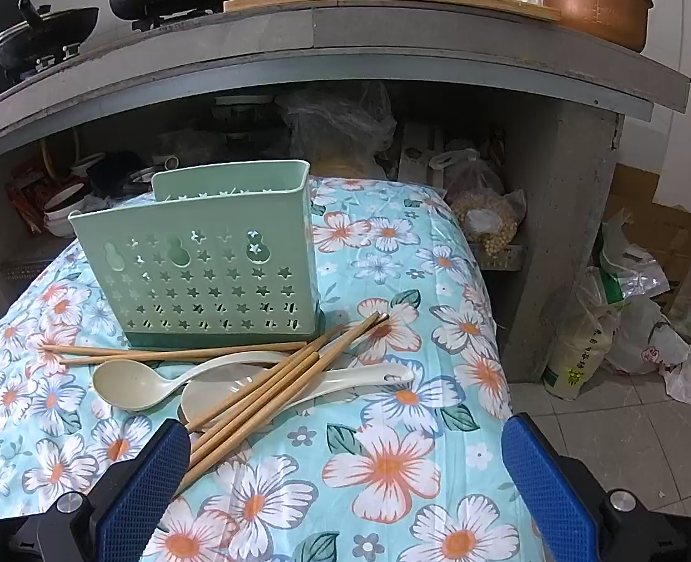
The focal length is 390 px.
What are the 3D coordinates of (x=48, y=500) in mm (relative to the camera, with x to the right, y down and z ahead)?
(-211, 148, 177)

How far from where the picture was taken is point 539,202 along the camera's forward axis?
24.11 inches

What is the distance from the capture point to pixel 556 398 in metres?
0.824

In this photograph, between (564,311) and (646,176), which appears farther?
(646,176)

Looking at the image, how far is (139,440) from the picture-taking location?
0.757ft

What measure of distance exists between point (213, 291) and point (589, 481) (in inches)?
10.24

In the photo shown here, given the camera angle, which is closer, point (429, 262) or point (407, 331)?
point (407, 331)

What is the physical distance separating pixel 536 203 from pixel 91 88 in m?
0.767

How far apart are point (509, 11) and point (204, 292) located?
0.488 metres

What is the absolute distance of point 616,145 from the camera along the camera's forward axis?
512mm

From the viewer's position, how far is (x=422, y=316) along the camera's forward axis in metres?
0.322

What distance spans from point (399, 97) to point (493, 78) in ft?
1.528

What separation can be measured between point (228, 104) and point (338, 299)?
73.0 cm

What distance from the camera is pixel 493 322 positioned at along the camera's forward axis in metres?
0.358

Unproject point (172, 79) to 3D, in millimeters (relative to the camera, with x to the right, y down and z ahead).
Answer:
(-249, -300, 468)

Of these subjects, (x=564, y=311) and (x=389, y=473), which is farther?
(x=564, y=311)

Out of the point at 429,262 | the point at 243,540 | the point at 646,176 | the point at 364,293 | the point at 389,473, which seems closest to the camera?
the point at 243,540

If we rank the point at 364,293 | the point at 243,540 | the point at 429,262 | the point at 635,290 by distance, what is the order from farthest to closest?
the point at 635,290, the point at 429,262, the point at 364,293, the point at 243,540

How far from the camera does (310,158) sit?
2.441 ft

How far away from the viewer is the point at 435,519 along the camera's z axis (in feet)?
0.623

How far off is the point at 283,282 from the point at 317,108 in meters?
0.457

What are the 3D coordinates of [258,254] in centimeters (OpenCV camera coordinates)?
(-5.7, -1.8, 25.2)

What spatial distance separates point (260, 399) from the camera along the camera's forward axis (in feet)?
0.817
